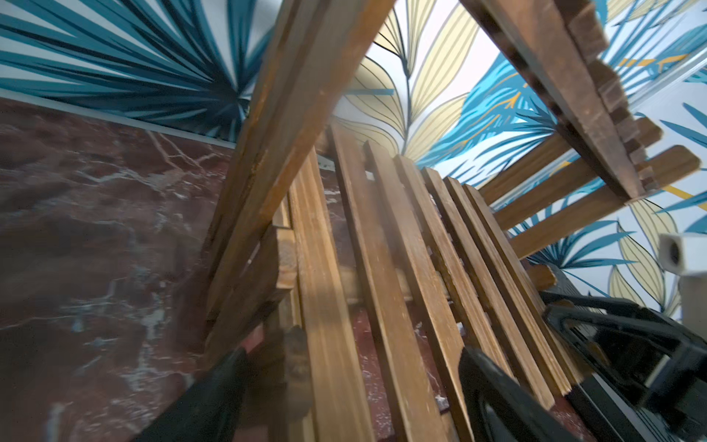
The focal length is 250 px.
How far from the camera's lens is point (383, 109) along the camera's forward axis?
1.341 ft

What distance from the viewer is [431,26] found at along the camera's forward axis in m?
0.33

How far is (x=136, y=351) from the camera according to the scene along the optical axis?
177mm

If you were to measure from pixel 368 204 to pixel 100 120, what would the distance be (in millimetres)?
289

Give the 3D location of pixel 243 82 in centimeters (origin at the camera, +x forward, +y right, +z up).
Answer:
(29.8, -13.2, 15.5)

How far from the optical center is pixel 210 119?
32.0cm

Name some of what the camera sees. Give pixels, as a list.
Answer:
- outer slats (329,306)

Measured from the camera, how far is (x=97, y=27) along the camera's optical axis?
0.22m

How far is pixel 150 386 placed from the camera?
0.17 meters

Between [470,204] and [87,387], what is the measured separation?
1.101 ft

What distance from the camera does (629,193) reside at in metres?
0.23

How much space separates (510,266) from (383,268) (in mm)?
172

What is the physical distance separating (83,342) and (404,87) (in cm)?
43.7

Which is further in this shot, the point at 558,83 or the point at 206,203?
the point at 206,203

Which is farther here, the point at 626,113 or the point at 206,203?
the point at 206,203

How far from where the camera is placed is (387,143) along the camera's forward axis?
479mm

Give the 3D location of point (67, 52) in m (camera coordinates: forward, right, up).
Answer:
(0.226, -0.262, 0.144)

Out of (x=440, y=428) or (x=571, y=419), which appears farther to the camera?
(x=571, y=419)
